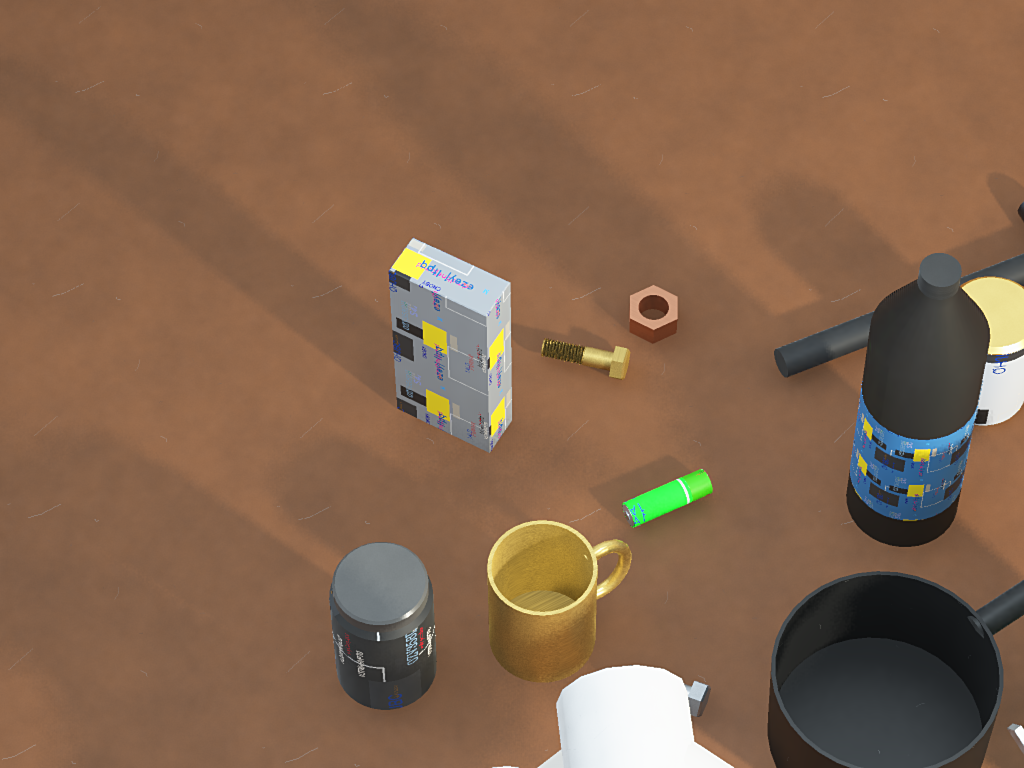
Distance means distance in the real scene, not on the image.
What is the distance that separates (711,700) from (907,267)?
440 mm

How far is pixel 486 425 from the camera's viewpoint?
8.780 ft

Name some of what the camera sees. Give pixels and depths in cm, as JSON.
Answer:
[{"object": "jar", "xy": [383, 626], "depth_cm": 247.5}, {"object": "bolt", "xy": [589, 356], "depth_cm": 273.6}]

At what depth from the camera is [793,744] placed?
248.2cm

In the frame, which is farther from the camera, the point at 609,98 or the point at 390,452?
the point at 609,98

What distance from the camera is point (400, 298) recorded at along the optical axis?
8.515 ft

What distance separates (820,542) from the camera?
266.1 cm

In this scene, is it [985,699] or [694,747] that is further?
[985,699]

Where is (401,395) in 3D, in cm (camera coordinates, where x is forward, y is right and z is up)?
(271.1, -8.8, -0.9)

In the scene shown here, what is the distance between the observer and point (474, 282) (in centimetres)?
256.6

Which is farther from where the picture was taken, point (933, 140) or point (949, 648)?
point (933, 140)

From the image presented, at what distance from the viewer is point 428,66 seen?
2.927 m

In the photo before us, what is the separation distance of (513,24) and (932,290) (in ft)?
2.157

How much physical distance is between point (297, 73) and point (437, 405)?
1.270 ft

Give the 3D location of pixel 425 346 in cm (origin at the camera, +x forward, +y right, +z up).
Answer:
(263.1, -6.7, 2.9)

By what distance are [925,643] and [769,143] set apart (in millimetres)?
502

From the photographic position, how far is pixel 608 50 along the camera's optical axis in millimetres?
2936

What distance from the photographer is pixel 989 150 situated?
113.11 inches
